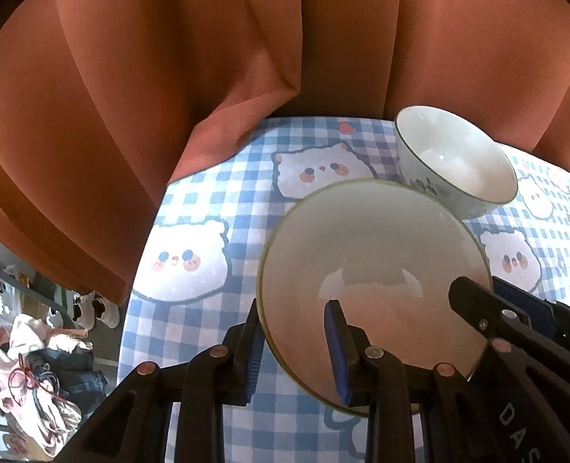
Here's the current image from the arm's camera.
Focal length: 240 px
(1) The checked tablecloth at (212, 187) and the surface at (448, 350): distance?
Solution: ~24 centimetres
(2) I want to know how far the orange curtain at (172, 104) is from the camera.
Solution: It's 27 centimetres away.
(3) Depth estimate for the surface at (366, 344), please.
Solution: About 8 centimetres.
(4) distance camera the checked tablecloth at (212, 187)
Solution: It's roughly 24 centimetres from the lens.
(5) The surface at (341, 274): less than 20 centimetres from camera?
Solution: Yep
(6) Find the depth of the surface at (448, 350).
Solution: It's about 10 centimetres away.
